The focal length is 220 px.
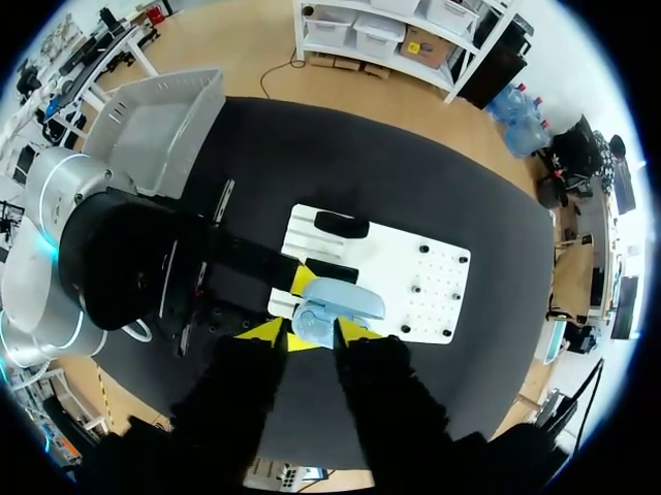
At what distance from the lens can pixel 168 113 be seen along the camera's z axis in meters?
0.334

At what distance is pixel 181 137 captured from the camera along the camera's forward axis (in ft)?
0.799

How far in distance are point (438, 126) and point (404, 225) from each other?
131.4 cm

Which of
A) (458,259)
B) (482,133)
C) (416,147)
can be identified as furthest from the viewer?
(482,133)

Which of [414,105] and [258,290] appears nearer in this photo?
[258,290]

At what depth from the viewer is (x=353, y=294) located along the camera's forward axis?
0.369 feet

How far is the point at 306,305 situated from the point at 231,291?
0.211m

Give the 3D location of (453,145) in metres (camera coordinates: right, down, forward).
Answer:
(0.897, -0.627, 1.139)

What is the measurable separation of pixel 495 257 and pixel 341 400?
36.9cm

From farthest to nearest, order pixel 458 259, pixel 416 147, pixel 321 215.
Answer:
pixel 416 147 → pixel 458 259 → pixel 321 215

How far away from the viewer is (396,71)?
1208 millimetres

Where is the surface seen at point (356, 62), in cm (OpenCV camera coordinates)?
(27.8, -127.3, 115.2)

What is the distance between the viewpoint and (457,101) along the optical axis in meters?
1.192

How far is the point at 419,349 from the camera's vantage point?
0.287m

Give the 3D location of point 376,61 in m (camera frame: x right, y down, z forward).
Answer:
(0.395, -1.211, 1.060)

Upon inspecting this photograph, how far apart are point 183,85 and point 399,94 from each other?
1.403 meters

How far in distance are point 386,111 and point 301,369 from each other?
1410 millimetres

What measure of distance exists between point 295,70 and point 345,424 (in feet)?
5.859

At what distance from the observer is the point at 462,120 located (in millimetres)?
1169

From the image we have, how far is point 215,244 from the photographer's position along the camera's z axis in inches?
4.95

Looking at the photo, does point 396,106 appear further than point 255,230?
Yes

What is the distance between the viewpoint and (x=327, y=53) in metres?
1.108

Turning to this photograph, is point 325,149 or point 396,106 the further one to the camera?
point 396,106
